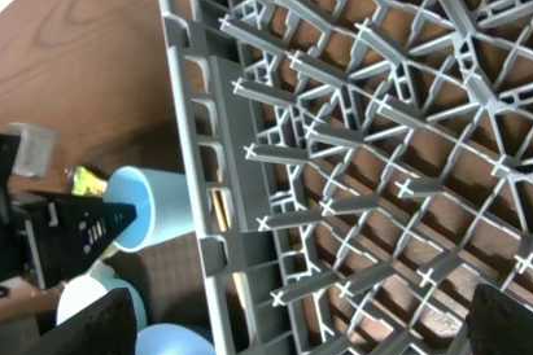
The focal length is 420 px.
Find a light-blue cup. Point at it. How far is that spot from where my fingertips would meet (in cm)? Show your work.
Where the fingertips would meet: at (305, 321), depth ≈ 9.5 cm
Light-blue cup: at (152, 189), depth ≈ 36.9 cm
Forward = object depth - fingertip depth = 36.9 - 9.5 = 27.4 cm
Right of the fingertips ≈ -13.5 cm
Down from the fingertips ≈ -1.5 cm
Total distance = √(forward² + right² + down²) = √(27.4² + (-13.5)² + (-1.5)²) = 30.6 cm
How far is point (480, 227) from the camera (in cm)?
30.5
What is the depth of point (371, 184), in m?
0.352
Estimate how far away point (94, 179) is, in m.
0.534
